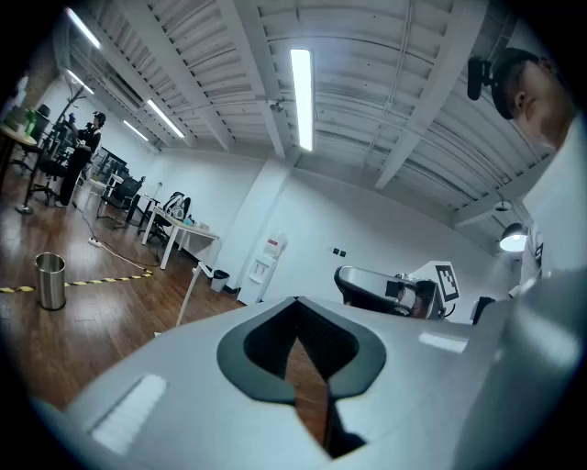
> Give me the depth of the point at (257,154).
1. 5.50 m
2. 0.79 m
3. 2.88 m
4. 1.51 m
3.
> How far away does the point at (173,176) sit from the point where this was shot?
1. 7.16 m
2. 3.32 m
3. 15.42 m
2.
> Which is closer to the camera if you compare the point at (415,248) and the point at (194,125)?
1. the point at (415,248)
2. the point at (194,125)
1.
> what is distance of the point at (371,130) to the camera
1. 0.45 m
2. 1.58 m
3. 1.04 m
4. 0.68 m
2.
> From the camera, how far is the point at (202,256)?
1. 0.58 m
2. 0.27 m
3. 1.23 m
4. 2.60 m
4.
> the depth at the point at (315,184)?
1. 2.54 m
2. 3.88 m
1.
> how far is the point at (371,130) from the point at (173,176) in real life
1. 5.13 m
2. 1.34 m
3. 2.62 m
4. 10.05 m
1.
